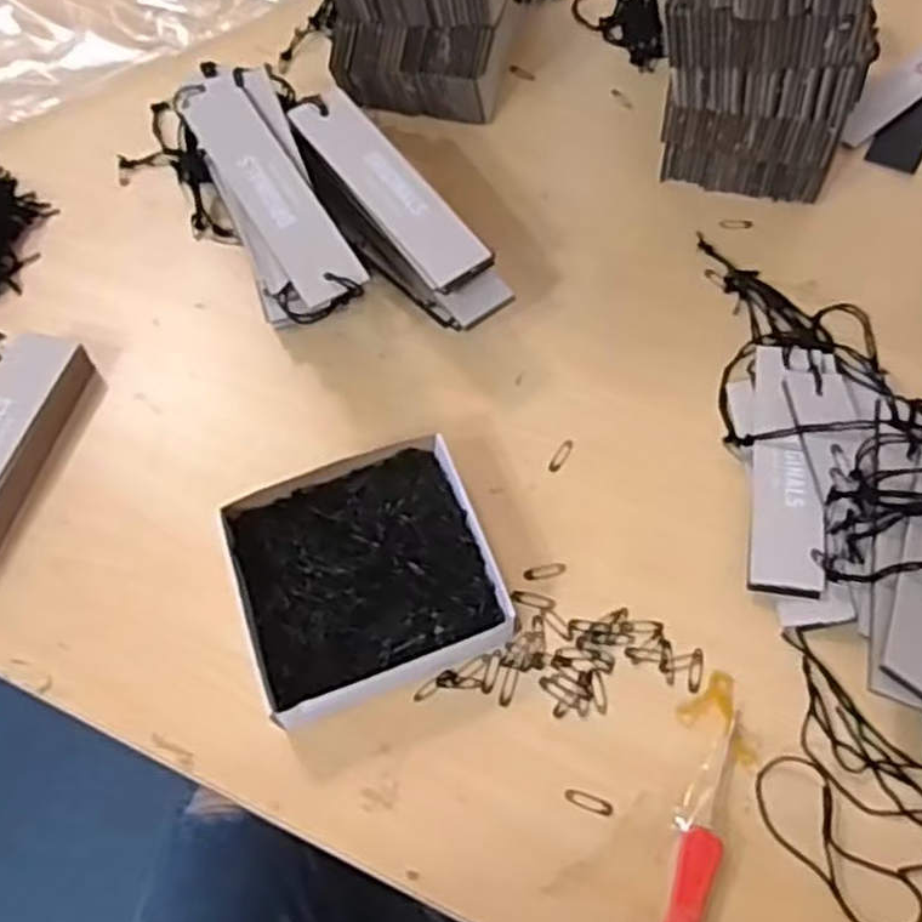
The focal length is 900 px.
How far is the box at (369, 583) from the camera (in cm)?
39.8
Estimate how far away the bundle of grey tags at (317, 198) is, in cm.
43.7
